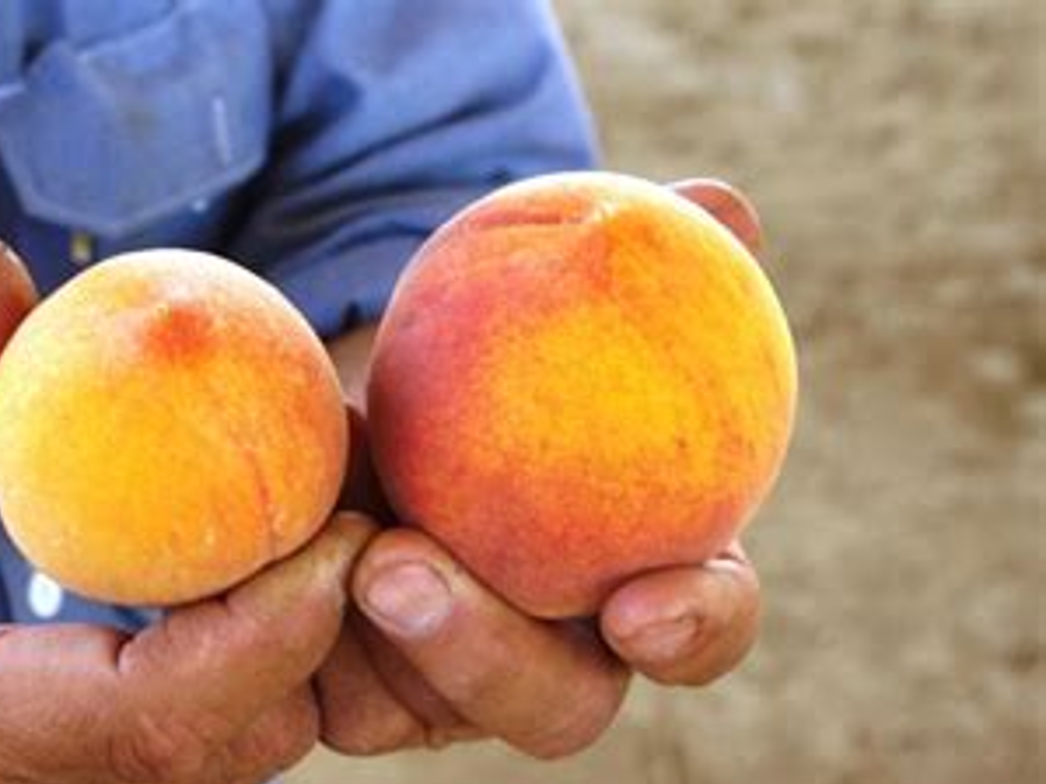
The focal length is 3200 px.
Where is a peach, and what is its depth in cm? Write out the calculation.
Pixel: (582, 386)
Endpoints: (446, 544), (718, 225)
Size in pixels = sqrt((718 - 446)^2 + (544 - 225)^2) = 419 px
Physical size: about 8.1 cm
Depth = focal length * physical size / size in pixels = 3200 * 8.1 / 419 = 61.9 cm
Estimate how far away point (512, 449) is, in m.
0.616
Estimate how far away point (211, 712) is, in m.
0.631
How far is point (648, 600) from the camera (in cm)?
62.6
